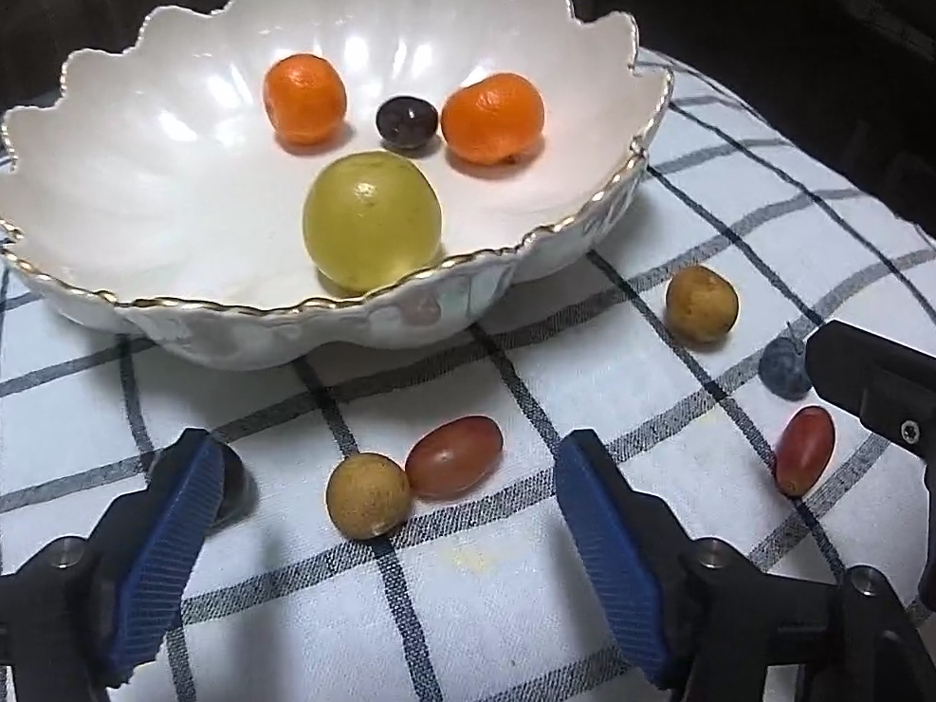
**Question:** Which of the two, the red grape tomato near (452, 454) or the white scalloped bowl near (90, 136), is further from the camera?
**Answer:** white scalloped bowl

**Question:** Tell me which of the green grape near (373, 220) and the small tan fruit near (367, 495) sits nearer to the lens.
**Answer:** small tan fruit

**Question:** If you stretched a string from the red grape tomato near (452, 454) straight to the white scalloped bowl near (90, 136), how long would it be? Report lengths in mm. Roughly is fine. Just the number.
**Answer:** 229

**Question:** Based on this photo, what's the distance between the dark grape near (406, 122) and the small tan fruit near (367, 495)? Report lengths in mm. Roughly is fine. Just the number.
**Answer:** 173

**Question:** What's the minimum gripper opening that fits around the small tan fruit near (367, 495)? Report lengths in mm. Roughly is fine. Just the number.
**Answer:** 22

